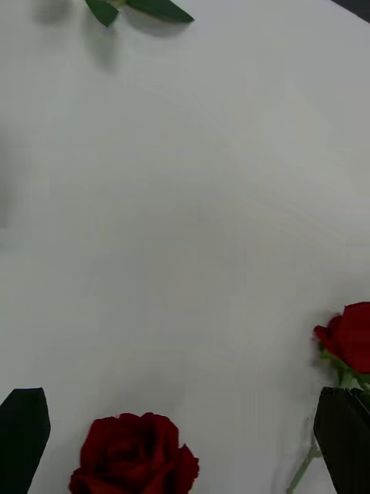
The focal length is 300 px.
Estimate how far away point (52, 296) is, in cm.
22.7
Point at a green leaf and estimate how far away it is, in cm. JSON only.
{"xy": [162, 9], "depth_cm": 29.2}
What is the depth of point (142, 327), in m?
0.249
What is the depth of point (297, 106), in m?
0.354
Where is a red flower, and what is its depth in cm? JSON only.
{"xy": [350, 336], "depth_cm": 28.0}
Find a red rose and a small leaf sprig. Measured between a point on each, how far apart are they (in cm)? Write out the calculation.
Red rose: at (126, 453), depth ≈ 19.3 cm
Small leaf sprig: at (105, 12), depth ≈ 24.3 cm
Difference in the image plane ≈ 32.5 cm
Depth difference = 24.3 − 19.3 = 5.0 cm
Straight-line distance = √(difference in the image plane² + depth difference²) = √(32.5² + 5.0²) = 32.9 cm
